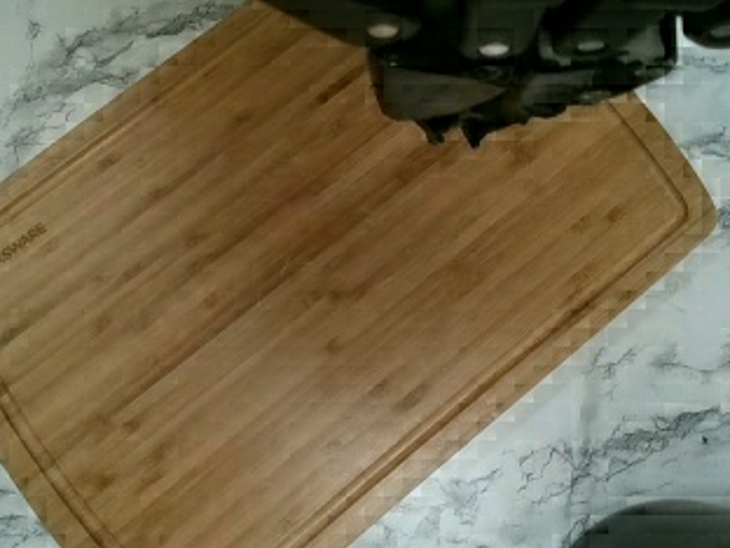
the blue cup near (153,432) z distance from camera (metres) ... not in this picture
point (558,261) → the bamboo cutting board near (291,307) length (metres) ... 0.157
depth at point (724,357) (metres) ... 0.438
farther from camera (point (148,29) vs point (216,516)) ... point (148,29)
